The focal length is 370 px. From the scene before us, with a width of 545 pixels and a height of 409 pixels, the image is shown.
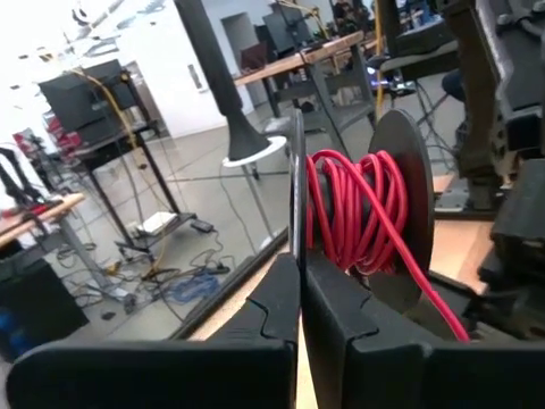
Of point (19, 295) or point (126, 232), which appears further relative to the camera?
point (126, 232)

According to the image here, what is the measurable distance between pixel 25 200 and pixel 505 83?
2731mm

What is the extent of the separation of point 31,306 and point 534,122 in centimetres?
257.1

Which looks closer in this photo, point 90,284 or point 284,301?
point 284,301

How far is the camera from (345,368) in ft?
0.20

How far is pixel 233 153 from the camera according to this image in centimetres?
211.2

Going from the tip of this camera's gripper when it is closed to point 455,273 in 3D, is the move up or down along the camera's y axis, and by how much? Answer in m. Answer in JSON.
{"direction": "down", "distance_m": 0.082}

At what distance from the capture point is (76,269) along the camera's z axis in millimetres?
2611

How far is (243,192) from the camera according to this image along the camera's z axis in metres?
3.54

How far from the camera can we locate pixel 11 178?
234.1 centimetres

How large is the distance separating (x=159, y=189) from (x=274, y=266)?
10.811 feet

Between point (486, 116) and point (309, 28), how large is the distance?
3.48 meters

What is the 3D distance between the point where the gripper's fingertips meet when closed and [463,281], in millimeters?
508

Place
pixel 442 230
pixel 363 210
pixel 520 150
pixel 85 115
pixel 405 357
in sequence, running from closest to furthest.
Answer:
pixel 405 357
pixel 363 210
pixel 520 150
pixel 442 230
pixel 85 115

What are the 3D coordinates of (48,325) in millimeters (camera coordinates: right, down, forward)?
(-1384, 746, 2205)

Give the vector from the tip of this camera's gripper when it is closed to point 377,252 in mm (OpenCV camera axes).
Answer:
(30, -3, 19)

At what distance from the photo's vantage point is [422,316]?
193 millimetres

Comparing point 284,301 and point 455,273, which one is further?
point 455,273

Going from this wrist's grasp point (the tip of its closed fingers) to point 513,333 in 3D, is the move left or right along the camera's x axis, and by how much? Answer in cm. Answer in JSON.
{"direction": "right", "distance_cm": 10.6}

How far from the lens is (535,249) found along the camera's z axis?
0.16 meters

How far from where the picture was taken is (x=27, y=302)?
212.8 cm

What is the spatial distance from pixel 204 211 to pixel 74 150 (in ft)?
4.18

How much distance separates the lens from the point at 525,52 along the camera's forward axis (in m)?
0.30

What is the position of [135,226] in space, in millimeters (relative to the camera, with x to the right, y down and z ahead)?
(-1110, 179, 2946)

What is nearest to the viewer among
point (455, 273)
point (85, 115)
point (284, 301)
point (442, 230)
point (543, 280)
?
point (284, 301)

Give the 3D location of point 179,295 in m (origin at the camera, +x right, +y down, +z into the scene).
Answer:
(-0.575, 0.567, 2.261)

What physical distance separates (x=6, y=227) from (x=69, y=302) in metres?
0.59
